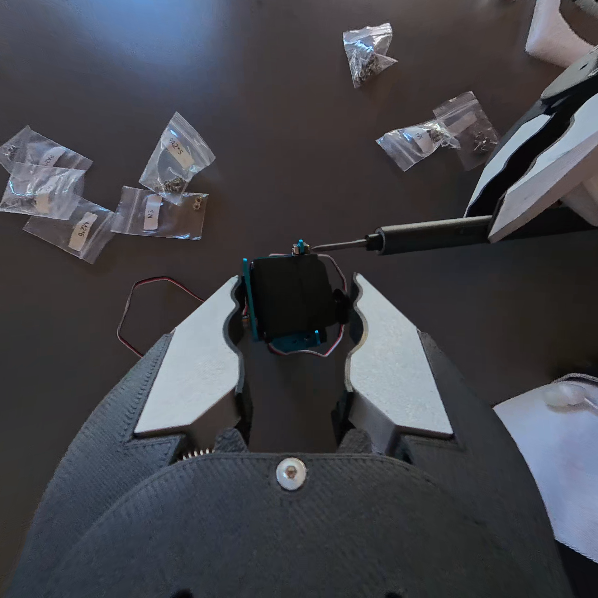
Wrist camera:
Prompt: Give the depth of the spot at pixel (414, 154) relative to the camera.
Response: about 0.199 metres

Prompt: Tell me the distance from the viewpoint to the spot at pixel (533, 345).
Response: about 0.188 metres

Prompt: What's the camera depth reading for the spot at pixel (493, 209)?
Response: about 0.164 metres

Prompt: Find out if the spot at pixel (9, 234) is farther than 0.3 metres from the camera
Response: no

